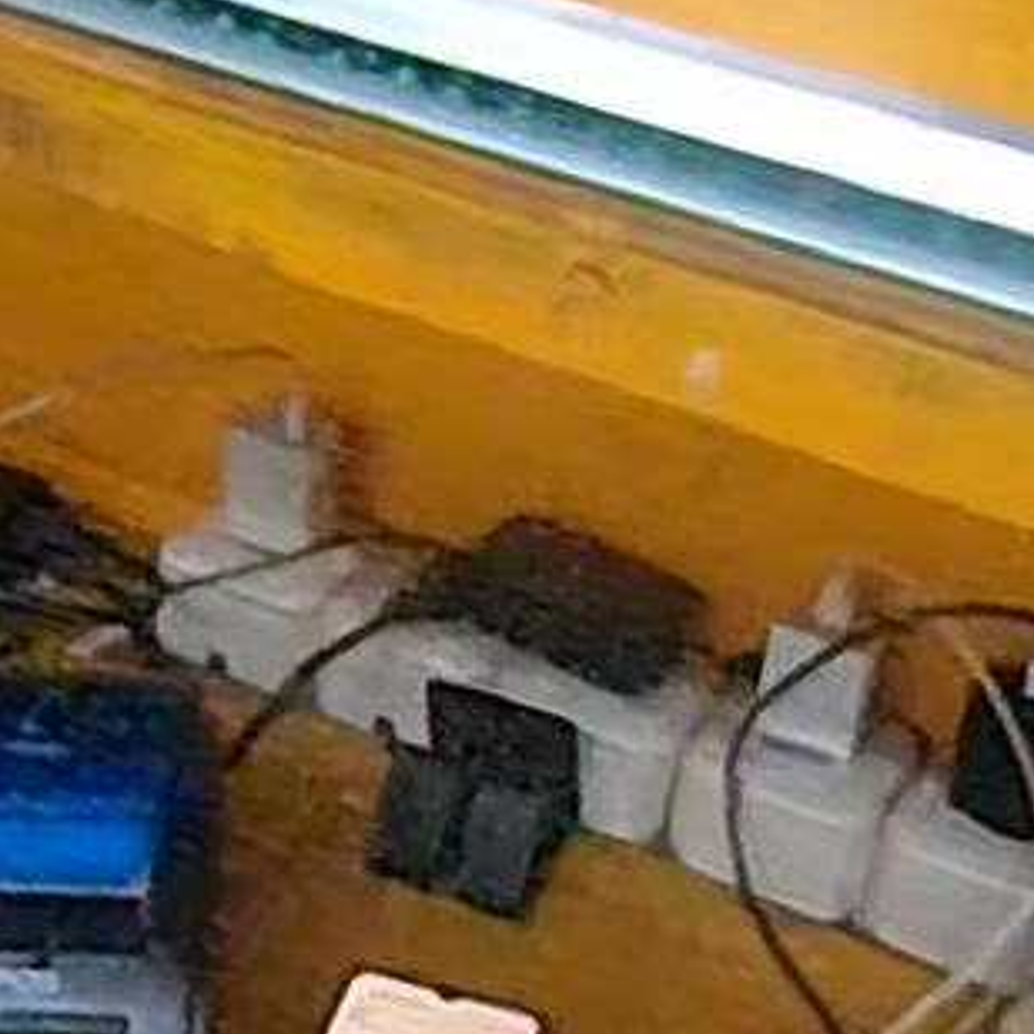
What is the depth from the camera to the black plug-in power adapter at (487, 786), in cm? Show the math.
Edges: (515, 700), (447, 899)
Real size across the line of sight ≈ 8.2 cm
Size in pixels = √((515 - 447)² + (899 - 700)²) = 210 px
Focal length ≈ 2310 px
Depth = focal length × real size / size in pixels = 2310 × 8.2 / 210 = 90.2 cm
